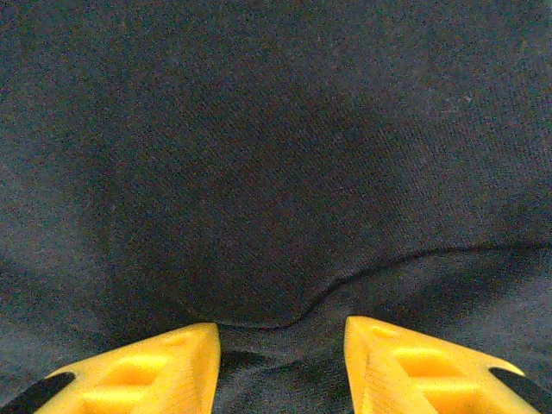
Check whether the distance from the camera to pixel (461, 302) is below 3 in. nope
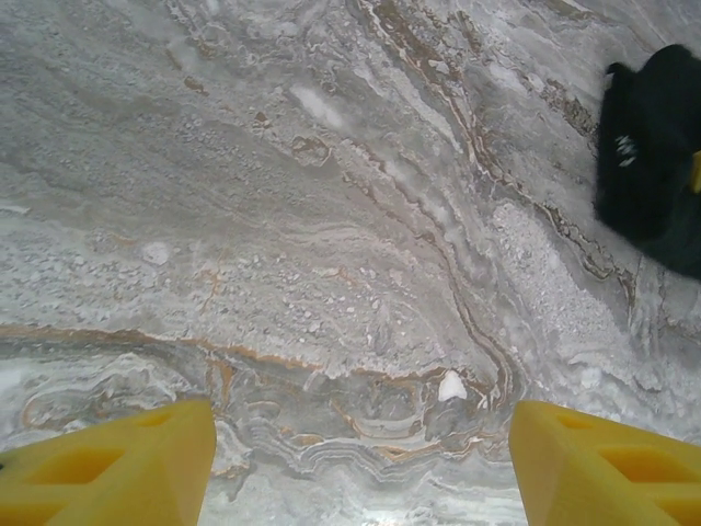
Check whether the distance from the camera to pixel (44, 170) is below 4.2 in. nope
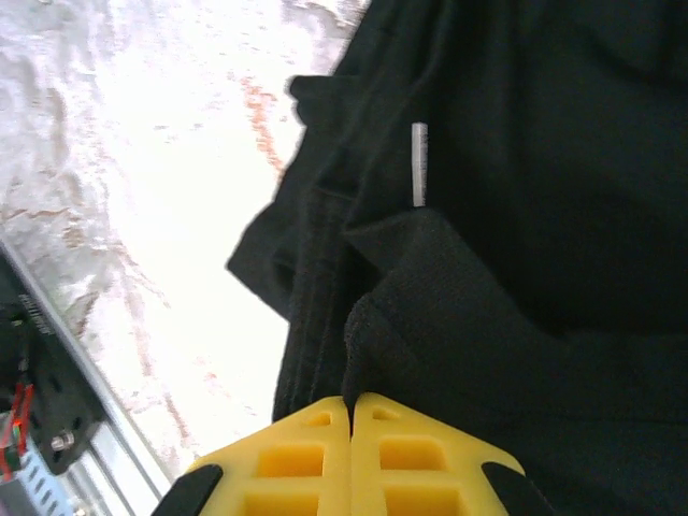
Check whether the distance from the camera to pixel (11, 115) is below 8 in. nope
